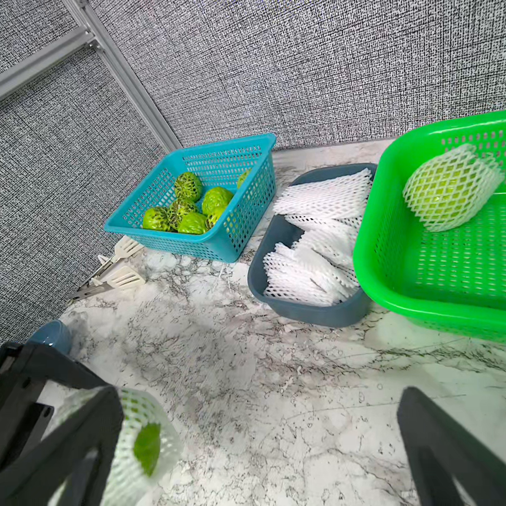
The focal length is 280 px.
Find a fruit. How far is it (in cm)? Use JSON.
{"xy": [219, 195], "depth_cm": 57.9}
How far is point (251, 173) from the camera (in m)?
0.487
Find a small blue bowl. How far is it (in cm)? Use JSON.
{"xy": [53, 334], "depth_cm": 58.8}
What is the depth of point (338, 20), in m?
0.477
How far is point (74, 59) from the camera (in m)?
0.735
